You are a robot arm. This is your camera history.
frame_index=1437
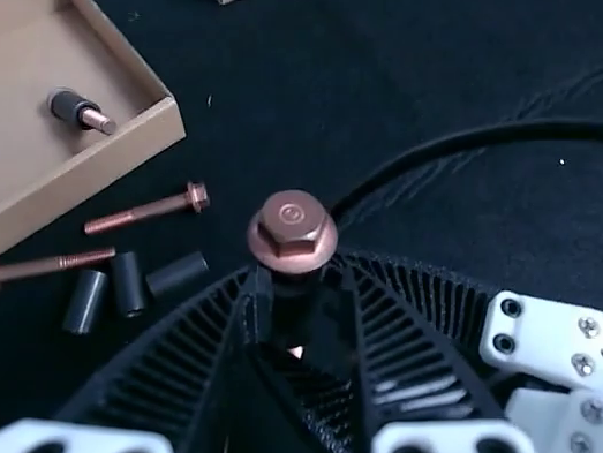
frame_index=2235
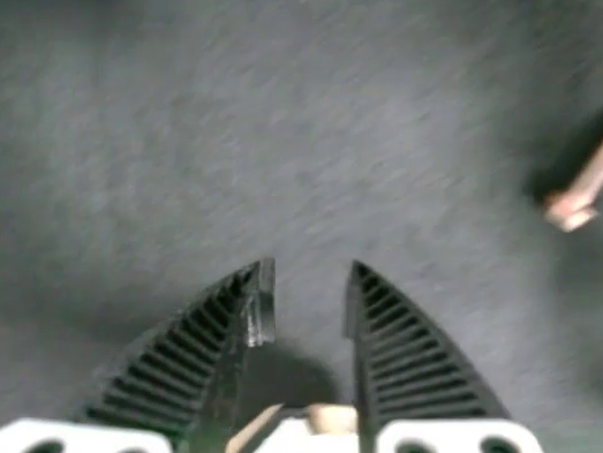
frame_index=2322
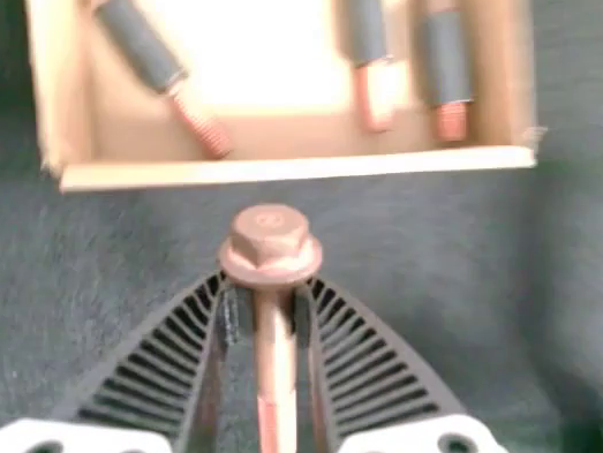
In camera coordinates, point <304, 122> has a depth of 19.9 centimeters.
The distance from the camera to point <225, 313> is 11.6 centimeters.
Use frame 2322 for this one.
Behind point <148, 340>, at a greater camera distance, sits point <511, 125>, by 8.9 centimeters.
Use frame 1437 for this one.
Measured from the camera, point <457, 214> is 28.9 centimeters away.
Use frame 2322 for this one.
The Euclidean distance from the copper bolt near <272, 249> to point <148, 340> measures 3.0 centimeters.
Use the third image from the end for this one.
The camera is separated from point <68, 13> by 31.6 centimeters.
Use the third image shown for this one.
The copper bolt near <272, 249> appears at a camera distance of 10.9 centimeters.
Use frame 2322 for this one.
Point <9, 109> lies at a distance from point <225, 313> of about 12.2 centimeters.
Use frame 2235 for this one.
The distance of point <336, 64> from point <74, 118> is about 10.5 centimeters.
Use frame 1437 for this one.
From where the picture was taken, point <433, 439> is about 7.7 centimeters away.
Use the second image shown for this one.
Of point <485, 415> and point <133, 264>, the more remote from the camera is point <133, 264>.
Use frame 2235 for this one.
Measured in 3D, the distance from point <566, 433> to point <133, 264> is 23.0 centimeters.
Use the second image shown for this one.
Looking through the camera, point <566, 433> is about 27.1 centimeters away.
